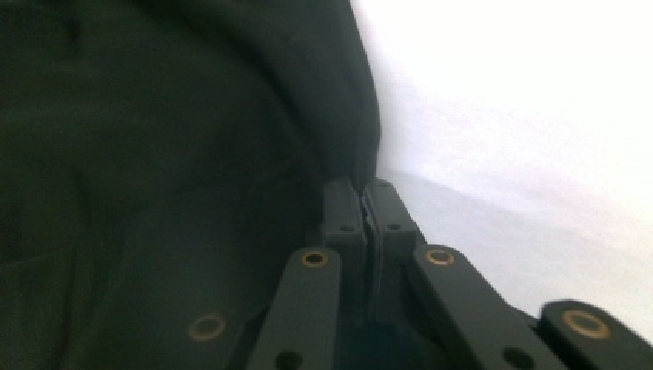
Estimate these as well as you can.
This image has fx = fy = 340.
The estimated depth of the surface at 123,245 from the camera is one hundred forty-one millimetres.
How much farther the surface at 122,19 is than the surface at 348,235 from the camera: ninety-five millimetres.
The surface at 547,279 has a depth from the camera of one hundred six millimetres.
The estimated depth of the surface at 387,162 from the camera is one hundred twenty-two millimetres.
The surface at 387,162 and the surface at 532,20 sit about eighty-three millimetres from each other.
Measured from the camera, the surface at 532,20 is one hundred thirty-two millimetres away.
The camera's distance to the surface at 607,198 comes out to one hundred eight millimetres.
